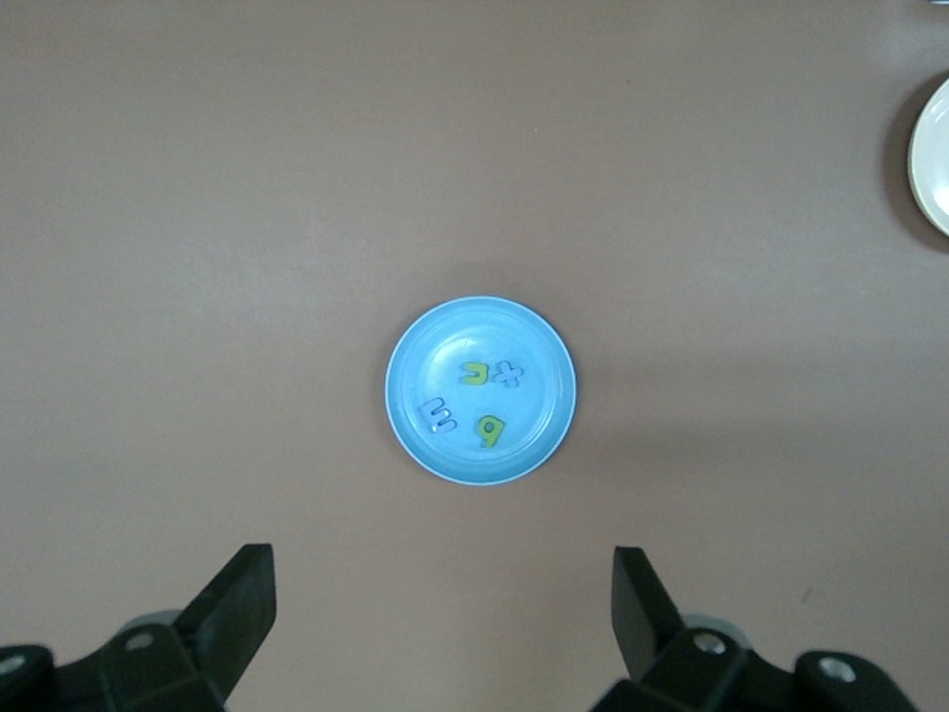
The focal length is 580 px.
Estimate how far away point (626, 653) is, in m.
0.14
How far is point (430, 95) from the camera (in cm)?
60.6
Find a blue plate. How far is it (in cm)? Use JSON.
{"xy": [534, 430], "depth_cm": 62.3}
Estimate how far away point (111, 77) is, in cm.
60.1
